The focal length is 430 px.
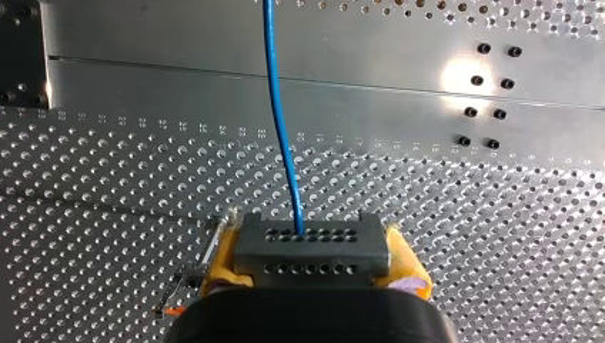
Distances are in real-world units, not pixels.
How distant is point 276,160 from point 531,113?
262 millimetres

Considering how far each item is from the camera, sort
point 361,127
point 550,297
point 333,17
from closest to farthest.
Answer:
point 333,17 → point 361,127 → point 550,297

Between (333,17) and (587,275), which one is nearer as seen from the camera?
(333,17)

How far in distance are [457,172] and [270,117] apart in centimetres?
20.3

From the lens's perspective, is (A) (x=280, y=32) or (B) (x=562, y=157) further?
(B) (x=562, y=157)

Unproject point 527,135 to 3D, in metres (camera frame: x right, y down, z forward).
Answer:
(0.227, -0.049, 0.440)

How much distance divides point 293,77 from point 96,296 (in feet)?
1.097

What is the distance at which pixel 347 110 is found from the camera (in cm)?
43.0

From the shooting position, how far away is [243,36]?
0.408m

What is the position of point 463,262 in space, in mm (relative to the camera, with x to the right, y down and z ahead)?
(178, 88, 485)

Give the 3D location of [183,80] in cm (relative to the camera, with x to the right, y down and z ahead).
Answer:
(-11.8, -10.0, 42.1)

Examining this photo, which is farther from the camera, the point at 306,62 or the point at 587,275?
the point at 587,275

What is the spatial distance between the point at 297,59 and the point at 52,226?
1.047 ft

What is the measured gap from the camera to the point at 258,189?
1.496 feet

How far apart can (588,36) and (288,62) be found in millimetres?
287

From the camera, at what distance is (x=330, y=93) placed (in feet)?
1.394

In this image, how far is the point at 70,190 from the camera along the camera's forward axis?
45.5cm

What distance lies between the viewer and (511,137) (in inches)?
17.35

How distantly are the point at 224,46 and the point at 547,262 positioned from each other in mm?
419

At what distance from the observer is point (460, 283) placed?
494mm

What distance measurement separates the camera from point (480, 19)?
40.5cm

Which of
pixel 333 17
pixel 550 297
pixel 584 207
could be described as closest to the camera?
pixel 333 17

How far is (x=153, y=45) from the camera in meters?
0.410
